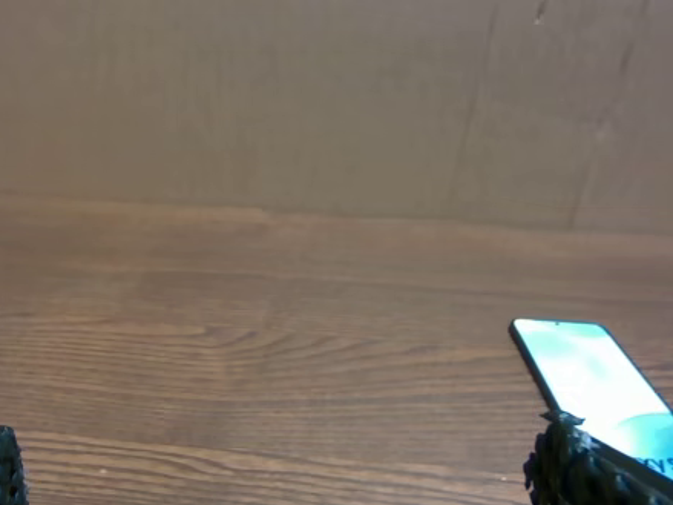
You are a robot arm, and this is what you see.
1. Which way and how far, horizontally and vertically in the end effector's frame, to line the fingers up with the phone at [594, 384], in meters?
Right by 0.23 meters and down by 0.15 meters
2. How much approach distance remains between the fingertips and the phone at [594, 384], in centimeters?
21 centimeters
